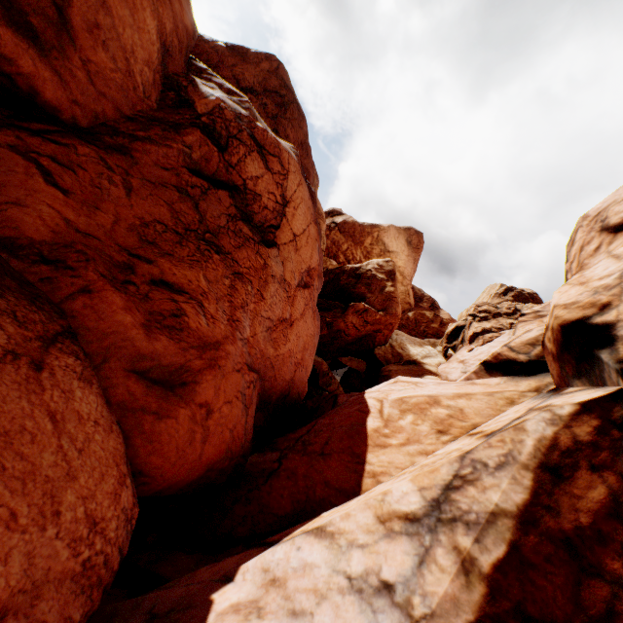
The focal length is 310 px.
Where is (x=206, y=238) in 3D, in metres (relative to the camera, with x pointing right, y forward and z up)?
(-3.36, 10.00, 2.33)

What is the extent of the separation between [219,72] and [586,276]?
121 feet

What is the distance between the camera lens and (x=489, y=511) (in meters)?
4.36

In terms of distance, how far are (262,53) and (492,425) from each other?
41.6 m

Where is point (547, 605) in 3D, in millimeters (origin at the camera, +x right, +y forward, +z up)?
(2837, 3744, -3539)

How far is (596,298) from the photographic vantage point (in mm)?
6316

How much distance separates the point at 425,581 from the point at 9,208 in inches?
375

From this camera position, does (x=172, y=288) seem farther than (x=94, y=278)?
Yes

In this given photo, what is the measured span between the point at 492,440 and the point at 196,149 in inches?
523

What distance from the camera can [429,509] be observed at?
4.77 meters

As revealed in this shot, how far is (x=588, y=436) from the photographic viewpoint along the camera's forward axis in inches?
185

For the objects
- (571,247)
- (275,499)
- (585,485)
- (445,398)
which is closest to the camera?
(585,485)

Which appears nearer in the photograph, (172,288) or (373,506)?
(373,506)

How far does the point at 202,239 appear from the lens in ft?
32.4

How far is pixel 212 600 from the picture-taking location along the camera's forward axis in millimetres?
5039

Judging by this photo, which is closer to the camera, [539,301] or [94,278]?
[94,278]

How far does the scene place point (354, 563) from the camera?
4676 millimetres

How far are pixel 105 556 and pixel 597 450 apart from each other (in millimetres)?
7462

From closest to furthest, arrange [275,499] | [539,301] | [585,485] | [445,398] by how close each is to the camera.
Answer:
[585,485] → [275,499] → [445,398] → [539,301]

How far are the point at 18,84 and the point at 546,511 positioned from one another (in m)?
13.8

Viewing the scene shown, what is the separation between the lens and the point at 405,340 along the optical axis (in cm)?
3856

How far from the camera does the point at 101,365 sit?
5918mm

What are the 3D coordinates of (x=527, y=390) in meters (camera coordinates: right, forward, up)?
(7.02, 10.14, -2.58)
